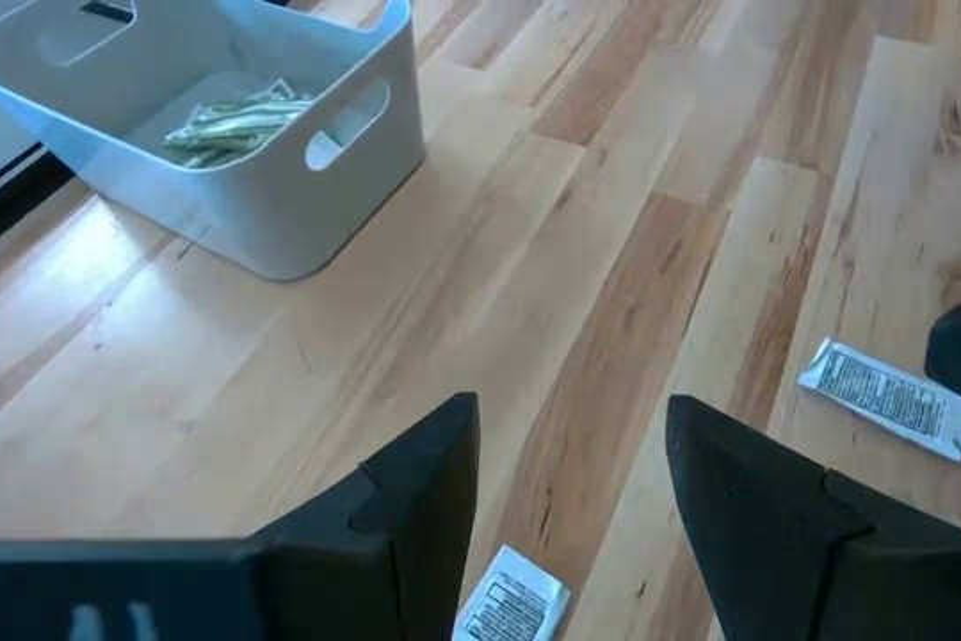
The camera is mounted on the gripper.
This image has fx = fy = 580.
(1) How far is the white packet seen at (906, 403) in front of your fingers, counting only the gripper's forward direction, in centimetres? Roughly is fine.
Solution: 12 centimetres.
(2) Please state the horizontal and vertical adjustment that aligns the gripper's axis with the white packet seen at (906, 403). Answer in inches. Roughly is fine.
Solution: Right 6 inches; down 2 inches.
